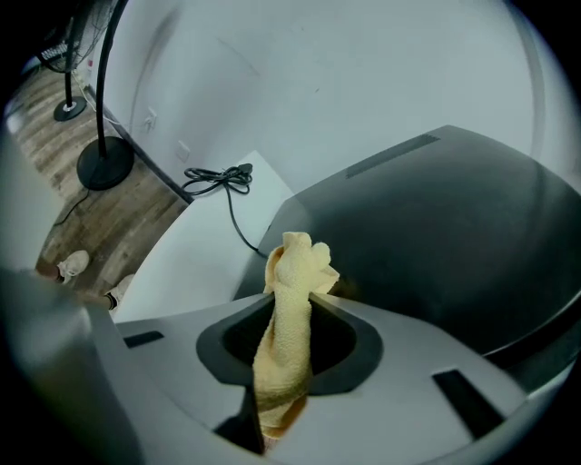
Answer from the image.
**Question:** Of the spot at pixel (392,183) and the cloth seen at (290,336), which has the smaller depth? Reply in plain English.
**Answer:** The cloth seen at (290,336) is closest.

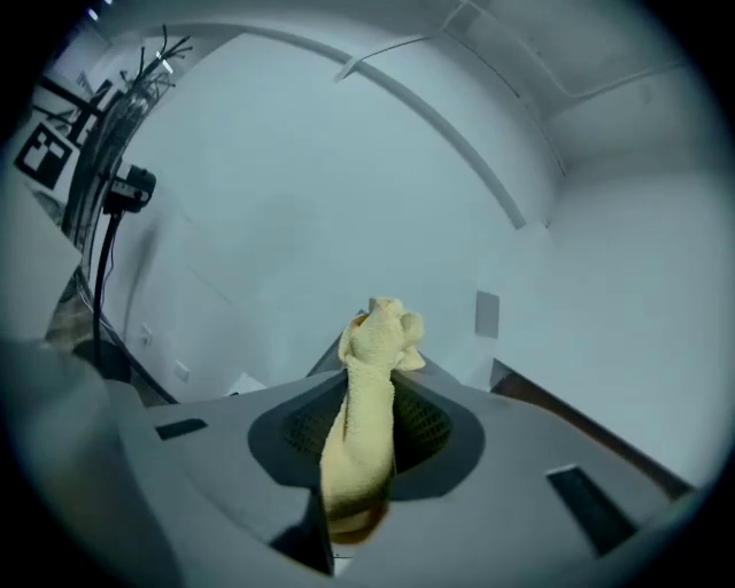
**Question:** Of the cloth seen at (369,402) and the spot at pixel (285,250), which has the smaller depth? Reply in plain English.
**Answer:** The cloth seen at (369,402) is closest.

